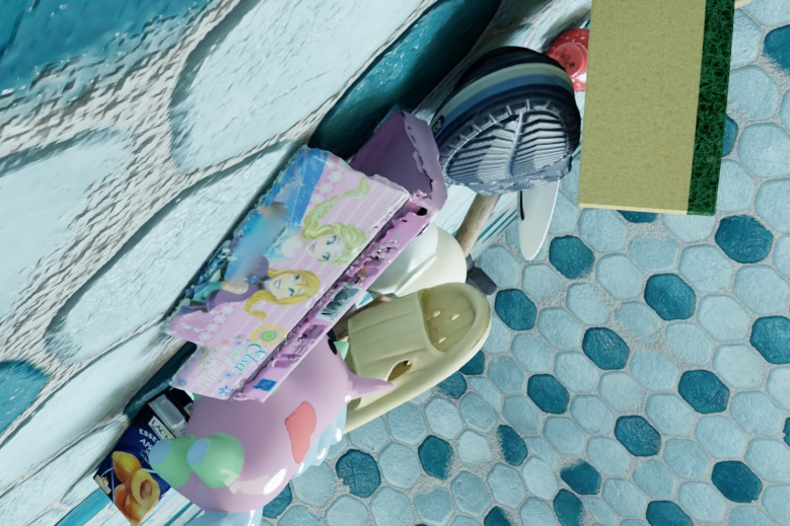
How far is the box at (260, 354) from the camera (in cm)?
60.4
